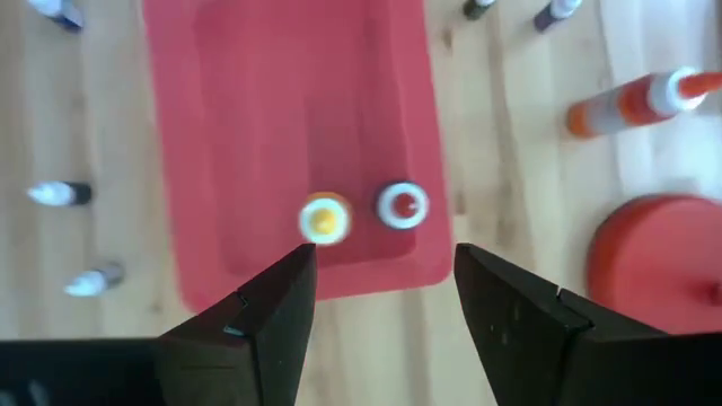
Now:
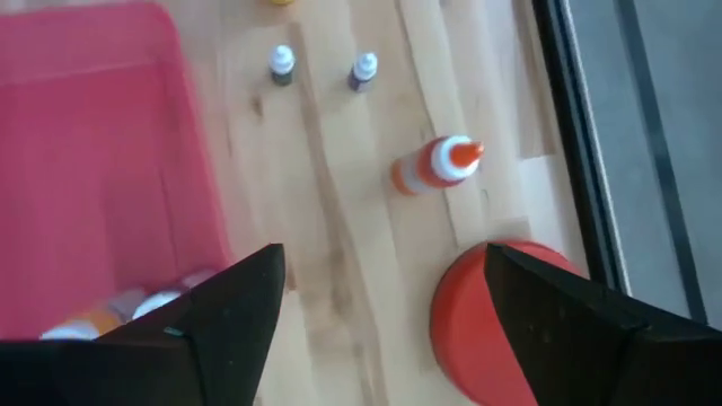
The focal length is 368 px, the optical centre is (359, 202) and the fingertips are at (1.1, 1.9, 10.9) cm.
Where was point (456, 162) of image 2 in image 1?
[685, 92]
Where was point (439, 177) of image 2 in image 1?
[652, 110]
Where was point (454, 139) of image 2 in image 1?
[684, 70]
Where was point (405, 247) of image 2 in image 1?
[571, 189]
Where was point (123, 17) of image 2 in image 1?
out of view
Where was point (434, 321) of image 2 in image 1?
[593, 262]
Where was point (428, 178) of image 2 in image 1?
[632, 113]
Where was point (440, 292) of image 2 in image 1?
[601, 235]
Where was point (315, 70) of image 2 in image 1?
[503, 7]
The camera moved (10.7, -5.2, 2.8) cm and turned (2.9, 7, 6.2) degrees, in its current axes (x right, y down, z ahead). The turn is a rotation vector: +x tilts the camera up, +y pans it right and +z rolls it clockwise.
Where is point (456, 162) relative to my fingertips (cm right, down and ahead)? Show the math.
Match in image 1: (685, 92)
Lens distortion: small
Without the rotation = (685, 92) rotated by (-2.9, -7, -6.2) degrees = (597, 92)
Parallax in x = 597 - 456 = 141 px
Pixels from centre = 597 - 359 = 238 px
Depth = (focal length * move right - pixels from centre * move ahead) / parallax = (368 * 10.7 - 238 * 2.8) / 141 = (3937.6 - 666.4) / 141 = 3271.2 / 141 = 23.2 cm
Right of the camera = (x - centre x) * depth / focal length = (456 - 359) * 23.2 / 368 = 6.1 cm
Down from the camera = (y - centre y) * depth / focal length = (162 - 202) * 23.2 / 368 = -2.5 cm
Offset = (right, down, depth) - fingertips = (6.1, -2.5, 23.2) - (1.1, 1.9, 10.9) = (5.0, -4.4, 12.3) cm
Is that point where the fingertips would close? no
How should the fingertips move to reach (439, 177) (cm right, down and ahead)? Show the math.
Match in image 1: (652, 110)
Lens distortion: small
Without the rotation = (652, 110) rotated by (-2.9, -7, -6.2) degrees = (573, 110)
Parallax in x = 573 - 439 = 134 px
Pixels from centre = 573 - 359 = 214 px
Depth = (focal length * move right - pixels from centre * move ahead) / parallax = (368 * 10.7 - 214 * 2.8) / 134 = (3937.6 - 599.2) / 134 = 3338.4 / 134 = 24.9 cm
Right of the camera = (x - centre x) * depth / focal length = (439 - 359) * 24.9 / 368 = 5.4 cm
Down from the camera = (y - centre y) * depth / focal length = (177 - 202) * 24.9 / 368 = -1.7 cm
Offset = (right, down, depth) - fingertips = (5.4, -1.7, 24.9) - (1.1, 1.9, 10.9) = (4.3, -3.6, 14.0) cm
Is that point where the fingertips would close? no
